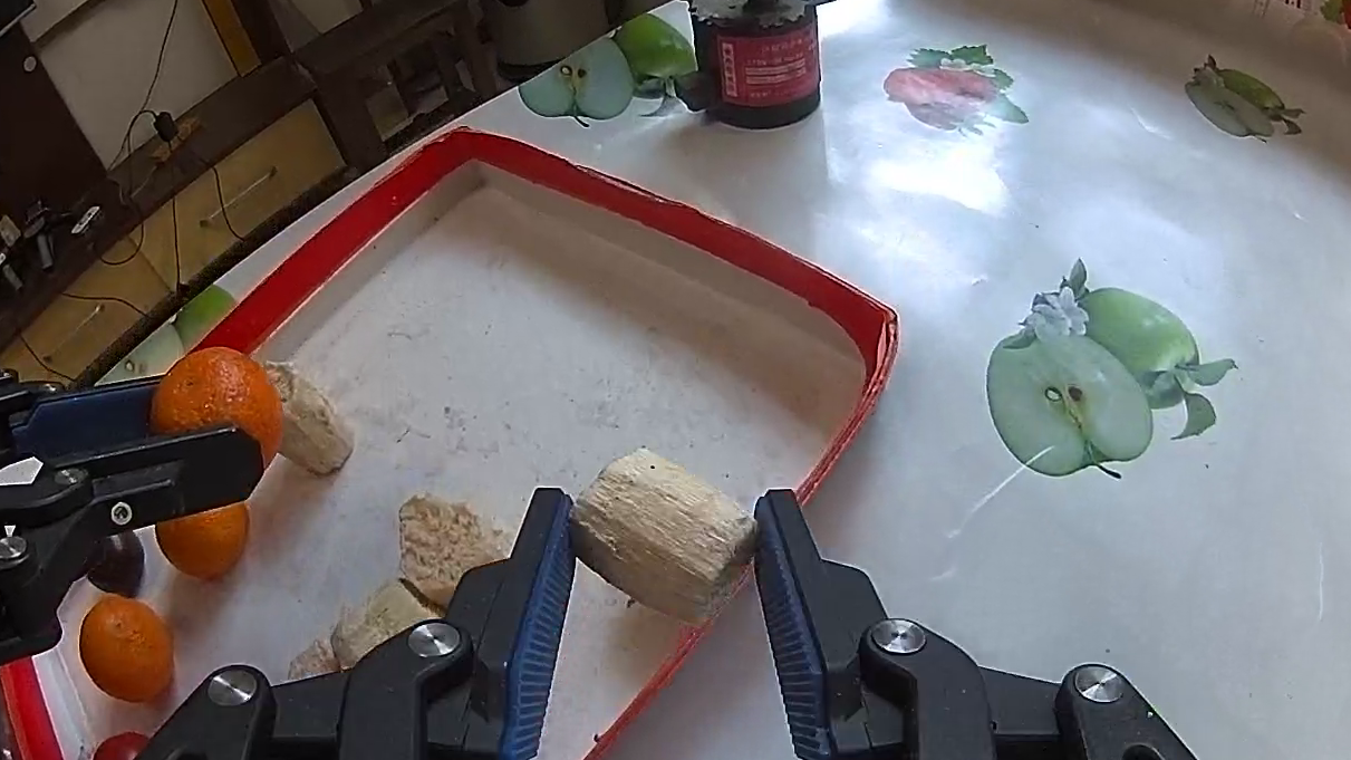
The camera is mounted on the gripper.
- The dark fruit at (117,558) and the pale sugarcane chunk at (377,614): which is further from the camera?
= dark fruit
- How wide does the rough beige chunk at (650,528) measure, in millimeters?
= 30
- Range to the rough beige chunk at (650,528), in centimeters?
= 11.1
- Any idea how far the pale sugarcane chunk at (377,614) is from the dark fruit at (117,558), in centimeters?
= 13.5
